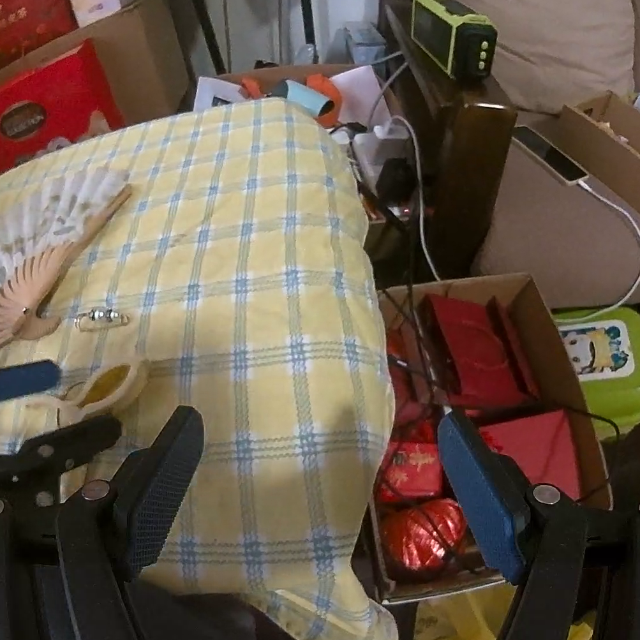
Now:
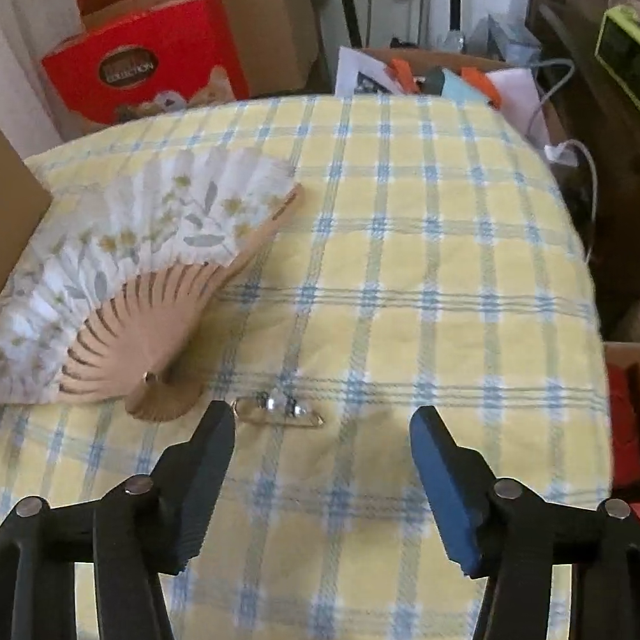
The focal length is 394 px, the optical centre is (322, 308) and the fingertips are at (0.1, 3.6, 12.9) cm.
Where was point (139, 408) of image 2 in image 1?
[19, 330]
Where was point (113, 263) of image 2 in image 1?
[10, 258]
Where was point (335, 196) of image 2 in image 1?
[152, 187]
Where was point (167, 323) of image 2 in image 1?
[40, 282]
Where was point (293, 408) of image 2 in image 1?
[110, 313]
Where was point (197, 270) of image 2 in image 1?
[59, 248]
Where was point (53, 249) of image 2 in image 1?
out of view
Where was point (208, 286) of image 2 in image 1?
[65, 254]
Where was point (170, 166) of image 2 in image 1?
[48, 190]
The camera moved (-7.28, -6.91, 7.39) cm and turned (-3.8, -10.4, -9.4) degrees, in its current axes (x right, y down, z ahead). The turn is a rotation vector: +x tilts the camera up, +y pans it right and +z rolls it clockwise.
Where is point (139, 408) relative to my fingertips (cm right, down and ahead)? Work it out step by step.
In image 1: (19, 330)
Lens distortion: too large to triangulate
Depth ≈ 14.9 cm
Right of the camera ≈ -7.7 cm
Down from the camera ≈ 4.2 cm
From the fingertips = (right, down, depth) - fingertips = (-7.7, 4.2, 14.9) - (0.1, 3.6, 12.9) = (-7.8, 0.6, 2.0) cm
Would closing now pinch that exact spot? no
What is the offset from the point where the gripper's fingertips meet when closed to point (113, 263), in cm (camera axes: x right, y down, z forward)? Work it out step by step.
In image 1: (10, 258)
Lens distortion: too large to triangulate
Depth ≈ 21.0 cm
Right of the camera ≈ -12.4 cm
Down from the camera ≈ -2.7 cm
From the fingertips = (right, down, depth) - fingertips = (-12.4, -2.7, 21.0) - (0.1, 3.6, 12.9) = (-12.5, -6.3, 8.1) cm
Would closing now pinch that exact spot? no
